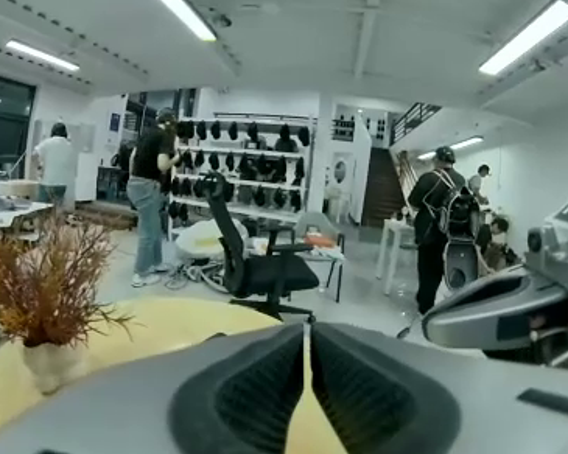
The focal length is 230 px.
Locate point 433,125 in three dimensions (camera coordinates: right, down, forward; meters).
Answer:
(2.761, -1.886, 3.616)

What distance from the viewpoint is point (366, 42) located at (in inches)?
78.24

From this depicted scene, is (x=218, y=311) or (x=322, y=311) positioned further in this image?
(x=322, y=311)

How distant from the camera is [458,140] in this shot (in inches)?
140.99

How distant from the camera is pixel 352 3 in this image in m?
1.54

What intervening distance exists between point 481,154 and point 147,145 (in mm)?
5227

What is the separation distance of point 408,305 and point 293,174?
2011mm

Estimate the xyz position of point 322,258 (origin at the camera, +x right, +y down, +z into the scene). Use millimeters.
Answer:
(328, 274, 1968)

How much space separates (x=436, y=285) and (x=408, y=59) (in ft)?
8.66

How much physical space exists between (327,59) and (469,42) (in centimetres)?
176.8

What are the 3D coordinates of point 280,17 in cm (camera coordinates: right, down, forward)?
(-7.9, -220.4, 195.1)

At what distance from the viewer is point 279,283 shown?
4.393ft

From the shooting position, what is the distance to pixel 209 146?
308.8cm

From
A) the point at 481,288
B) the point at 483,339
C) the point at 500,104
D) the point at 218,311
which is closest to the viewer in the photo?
the point at 483,339

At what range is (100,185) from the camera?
14.476ft

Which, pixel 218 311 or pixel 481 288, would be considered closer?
pixel 481 288

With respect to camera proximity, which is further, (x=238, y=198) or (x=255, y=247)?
(x=238, y=198)

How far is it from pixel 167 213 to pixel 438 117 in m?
4.97

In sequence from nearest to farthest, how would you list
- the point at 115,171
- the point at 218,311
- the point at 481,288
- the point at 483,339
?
1. the point at 483,339
2. the point at 481,288
3. the point at 218,311
4. the point at 115,171

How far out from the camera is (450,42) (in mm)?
1683

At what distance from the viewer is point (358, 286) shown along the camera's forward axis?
2.45 meters

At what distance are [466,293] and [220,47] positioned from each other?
356.5cm

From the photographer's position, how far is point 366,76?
9.488 ft
